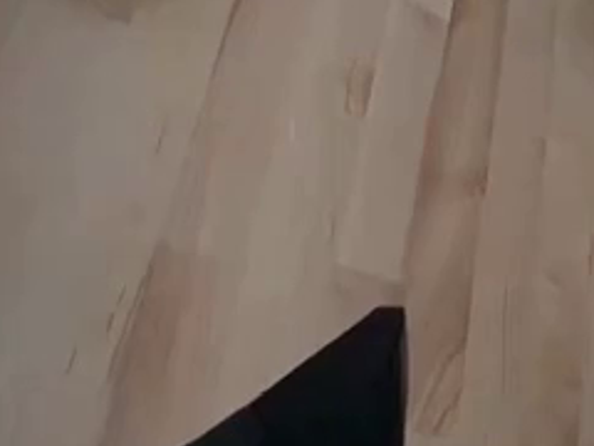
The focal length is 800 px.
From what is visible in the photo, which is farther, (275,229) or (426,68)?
(426,68)

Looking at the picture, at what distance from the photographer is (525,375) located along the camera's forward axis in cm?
48.1

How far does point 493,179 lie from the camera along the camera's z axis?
51.2cm

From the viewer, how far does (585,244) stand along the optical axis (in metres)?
0.532

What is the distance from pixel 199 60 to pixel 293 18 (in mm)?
68

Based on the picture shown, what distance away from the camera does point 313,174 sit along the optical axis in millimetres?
457

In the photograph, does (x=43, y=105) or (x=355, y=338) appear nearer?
(x=355, y=338)

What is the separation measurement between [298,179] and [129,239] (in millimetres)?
97

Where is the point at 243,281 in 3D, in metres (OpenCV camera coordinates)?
(-0.025, 0.029, 0.423)

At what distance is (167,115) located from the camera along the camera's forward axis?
431 millimetres

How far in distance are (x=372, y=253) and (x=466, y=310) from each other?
0.070 metres

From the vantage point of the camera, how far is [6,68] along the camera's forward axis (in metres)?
0.405

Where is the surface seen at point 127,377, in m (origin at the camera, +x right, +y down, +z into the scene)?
(-0.074, 0.070, 0.387)

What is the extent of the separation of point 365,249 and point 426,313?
0.172 ft

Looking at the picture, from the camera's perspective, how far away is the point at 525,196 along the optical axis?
20.52 inches

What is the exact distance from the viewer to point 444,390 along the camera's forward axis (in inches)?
17.81

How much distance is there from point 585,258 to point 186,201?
0.900 ft

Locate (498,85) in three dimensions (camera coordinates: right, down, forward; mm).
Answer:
(139, -95, 538)

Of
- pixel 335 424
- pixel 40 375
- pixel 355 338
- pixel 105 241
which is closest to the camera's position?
pixel 335 424

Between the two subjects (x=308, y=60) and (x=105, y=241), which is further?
(x=308, y=60)

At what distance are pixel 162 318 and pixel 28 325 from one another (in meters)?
0.057

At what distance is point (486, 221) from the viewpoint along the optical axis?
501 millimetres

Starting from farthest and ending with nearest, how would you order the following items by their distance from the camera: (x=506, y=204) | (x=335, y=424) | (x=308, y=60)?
(x=506, y=204), (x=308, y=60), (x=335, y=424)
